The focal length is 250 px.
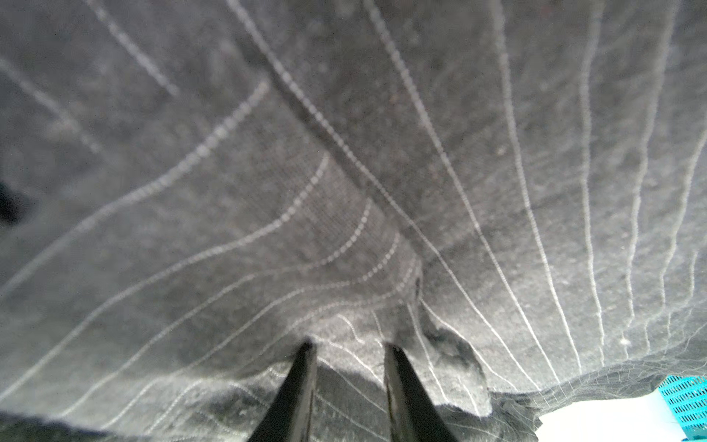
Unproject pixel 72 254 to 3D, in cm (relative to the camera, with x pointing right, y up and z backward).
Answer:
(-4.8, -0.6, -4.3)

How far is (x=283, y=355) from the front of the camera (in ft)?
0.273

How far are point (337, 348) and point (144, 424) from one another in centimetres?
6.0

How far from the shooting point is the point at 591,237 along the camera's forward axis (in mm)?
70

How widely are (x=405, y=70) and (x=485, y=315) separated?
0.300ft

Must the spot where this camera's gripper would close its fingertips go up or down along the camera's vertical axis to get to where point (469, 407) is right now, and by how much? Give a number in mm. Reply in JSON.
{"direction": "down", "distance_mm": 43}

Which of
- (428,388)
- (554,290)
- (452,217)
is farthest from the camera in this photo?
(428,388)

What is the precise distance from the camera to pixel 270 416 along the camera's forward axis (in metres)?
0.062

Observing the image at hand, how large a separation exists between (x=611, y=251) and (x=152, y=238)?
4.66 inches

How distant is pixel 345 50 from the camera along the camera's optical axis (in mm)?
36

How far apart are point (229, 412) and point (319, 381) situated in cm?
3.3

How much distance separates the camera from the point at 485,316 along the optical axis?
0.096 metres

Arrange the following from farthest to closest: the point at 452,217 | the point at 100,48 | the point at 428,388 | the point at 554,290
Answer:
1. the point at 428,388
2. the point at 554,290
3. the point at 452,217
4. the point at 100,48

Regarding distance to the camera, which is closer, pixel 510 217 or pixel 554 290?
pixel 510 217

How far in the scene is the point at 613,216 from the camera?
0.211ft

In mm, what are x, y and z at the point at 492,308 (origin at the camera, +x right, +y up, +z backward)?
(53, -32, -93)

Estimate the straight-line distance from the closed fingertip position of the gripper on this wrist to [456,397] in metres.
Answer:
0.067

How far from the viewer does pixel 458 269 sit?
7.8 cm

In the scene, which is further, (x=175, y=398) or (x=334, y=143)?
(x=175, y=398)

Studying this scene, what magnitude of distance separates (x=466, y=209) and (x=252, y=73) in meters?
0.053

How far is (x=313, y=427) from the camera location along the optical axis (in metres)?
0.102

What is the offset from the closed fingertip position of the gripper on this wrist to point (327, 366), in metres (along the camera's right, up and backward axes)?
(-0.008, -0.003, -0.001)

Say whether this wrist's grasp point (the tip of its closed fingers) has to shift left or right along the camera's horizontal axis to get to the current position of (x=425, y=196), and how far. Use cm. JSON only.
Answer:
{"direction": "right", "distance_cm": 1.8}

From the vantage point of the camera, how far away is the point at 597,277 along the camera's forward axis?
83 millimetres

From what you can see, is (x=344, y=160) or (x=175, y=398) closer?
(x=344, y=160)

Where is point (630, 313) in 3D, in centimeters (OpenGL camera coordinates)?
(11.2, -3.6, -9.8)
